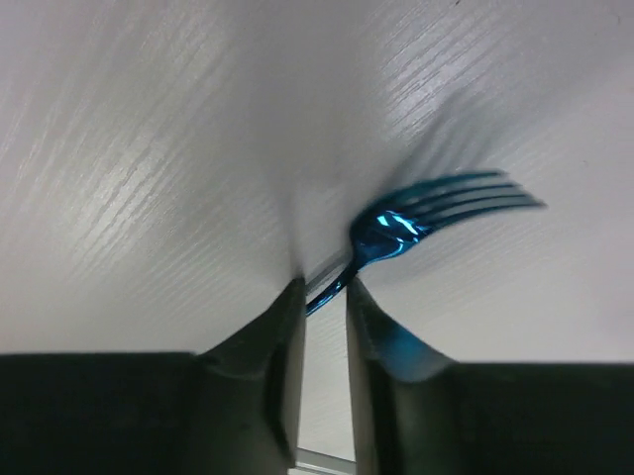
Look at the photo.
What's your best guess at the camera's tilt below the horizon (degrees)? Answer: Approx. 43°.
